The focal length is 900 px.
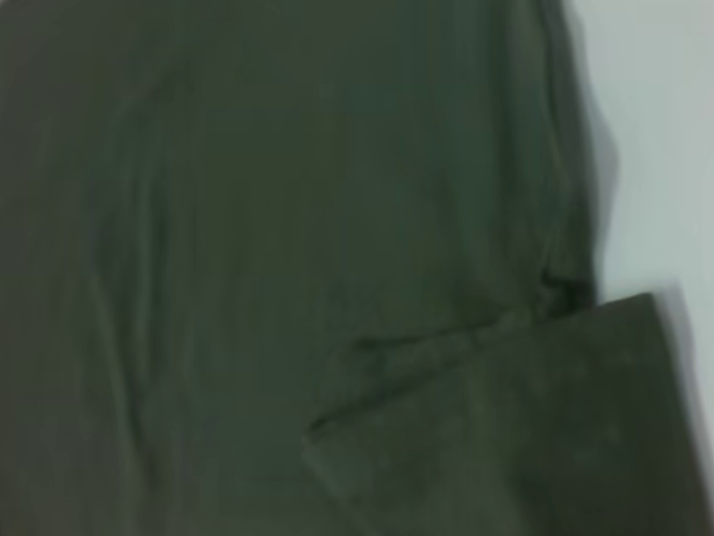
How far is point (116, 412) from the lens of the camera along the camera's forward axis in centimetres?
44.1

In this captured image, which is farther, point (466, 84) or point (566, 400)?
point (466, 84)

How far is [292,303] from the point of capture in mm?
373

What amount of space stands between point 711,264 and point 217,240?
0.238 metres

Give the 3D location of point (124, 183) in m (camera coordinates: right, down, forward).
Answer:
(-0.126, -0.046, 0.501)

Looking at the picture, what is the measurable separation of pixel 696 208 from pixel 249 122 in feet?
0.777

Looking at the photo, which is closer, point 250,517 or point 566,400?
point 566,400

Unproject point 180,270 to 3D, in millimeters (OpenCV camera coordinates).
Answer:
(-84, 1, 437)

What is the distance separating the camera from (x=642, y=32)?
29.0 centimetres

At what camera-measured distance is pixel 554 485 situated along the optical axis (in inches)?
10.15

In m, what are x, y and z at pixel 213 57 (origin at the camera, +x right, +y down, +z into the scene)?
(-0.074, -0.109, 0.475)

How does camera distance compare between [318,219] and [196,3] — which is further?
[196,3]

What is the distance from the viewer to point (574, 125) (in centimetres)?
29.4

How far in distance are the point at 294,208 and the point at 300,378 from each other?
0.252 feet

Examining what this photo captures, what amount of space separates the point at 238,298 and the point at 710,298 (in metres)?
0.212

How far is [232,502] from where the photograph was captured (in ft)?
1.196

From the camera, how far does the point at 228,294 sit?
405mm

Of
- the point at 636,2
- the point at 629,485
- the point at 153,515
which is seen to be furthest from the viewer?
the point at 153,515

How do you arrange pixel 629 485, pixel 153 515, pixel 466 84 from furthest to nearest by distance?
pixel 153 515
pixel 466 84
pixel 629 485

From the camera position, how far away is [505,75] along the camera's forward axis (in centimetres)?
32.5

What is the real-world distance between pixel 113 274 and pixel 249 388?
141mm

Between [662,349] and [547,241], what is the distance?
0.173 ft

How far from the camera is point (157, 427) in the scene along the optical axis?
0.413m
